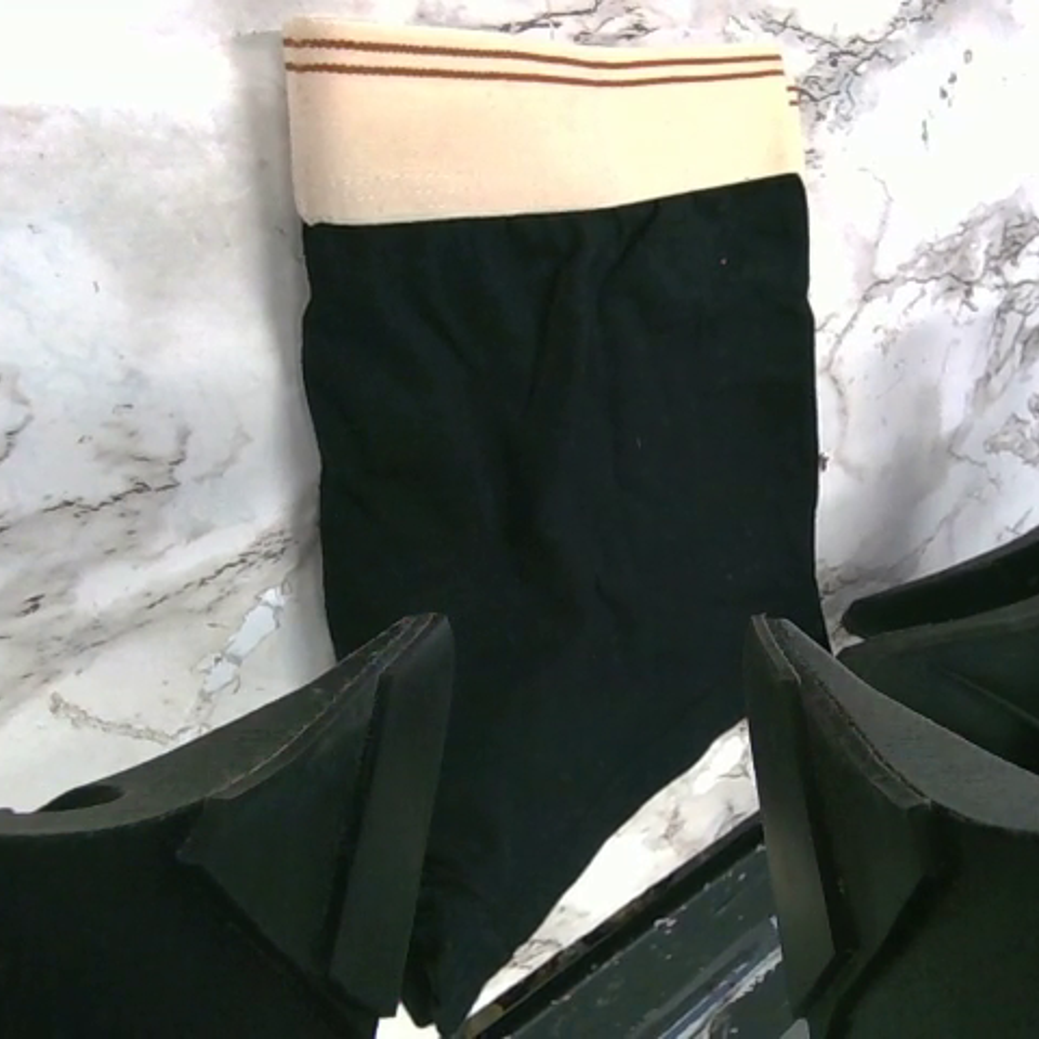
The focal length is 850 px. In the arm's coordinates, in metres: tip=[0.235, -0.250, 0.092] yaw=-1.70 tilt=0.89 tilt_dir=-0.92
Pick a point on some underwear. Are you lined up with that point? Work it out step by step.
Underwear: at (557, 356)
Spot straight below the gripper: (412, 546)
Offset right in the image ≈ 0.040 m
Offset up in the image ≈ 0.041 m
Image right, in the arm's axes = (cos(yaw), sin(yaw)) = (cos(-1.70), sin(-1.70)) = (-0.129, -0.992)
Image up, in the arm's axes = (-sin(yaw), cos(yaw)) = (0.992, -0.129)
Move = offset right × image right + offset up × image up = 0.040 × (-0.129, -0.992) + 0.041 × (0.992, -0.129) = (0.036, -0.045) m
New position = tip + move = (0.235, -0.250) + (0.036, -0.045) = (0.271, -0.295) m
Length of the move = √(0.036² + (-0.045)²) = 0.058 m
Lined up (within 0.02 m)? 0.058 ≥ 0.02, so no
